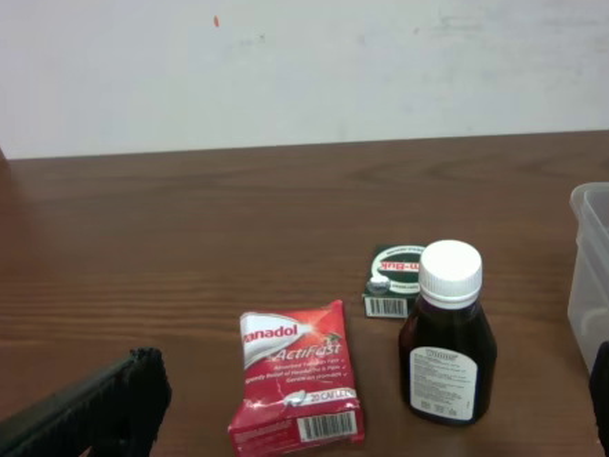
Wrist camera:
Q: What lateral offset separates the red Panadol pack from the gripper's fingertips? [cm] Roughly is fine.
A: Left by 4 cm.
Q: The white cap is how far from the camera? [cm] Roughly is fine.
A: 21 cm.
Q: Determine whether the small green box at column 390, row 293 is within 10 cm of the end-effector fingertips.
A: No.
Q: Does reaching the white cap mean moving the hand left or right?
A: Right.
Q: How deep is the red Panadol pack relative to the fingertips, in the gripper's pointing direction? [cm] Roughly is fine.
A: 9 cm.
Q: How far above or below the gripper's pointing line does the red Panadol pack sit in the in-hand camera? [cm] Roughly is fine.
A: Down by 13 cm.
